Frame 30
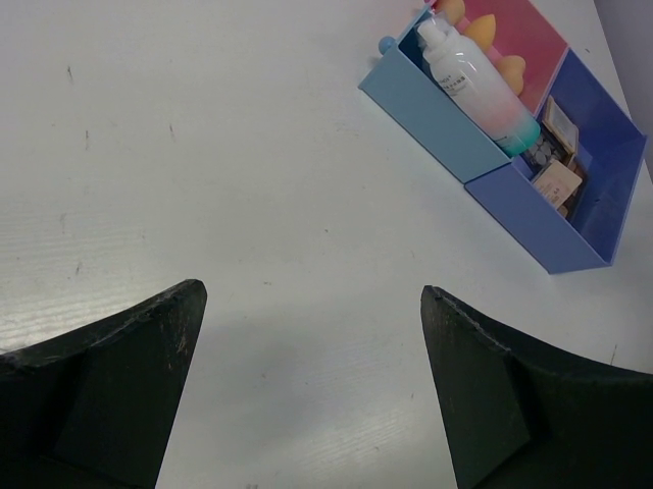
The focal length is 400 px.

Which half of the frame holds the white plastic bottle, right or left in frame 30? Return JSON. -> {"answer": "right"}
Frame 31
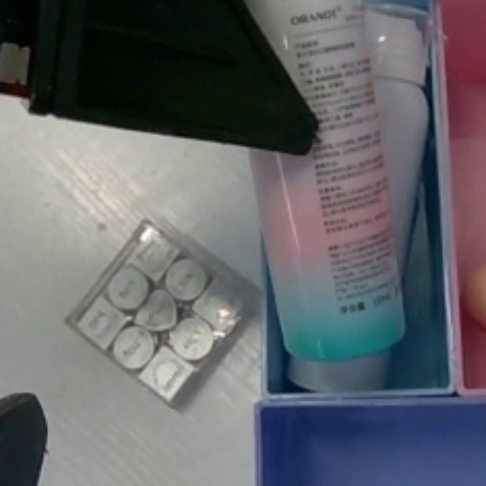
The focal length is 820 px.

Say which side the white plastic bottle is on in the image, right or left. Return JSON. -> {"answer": "right"}
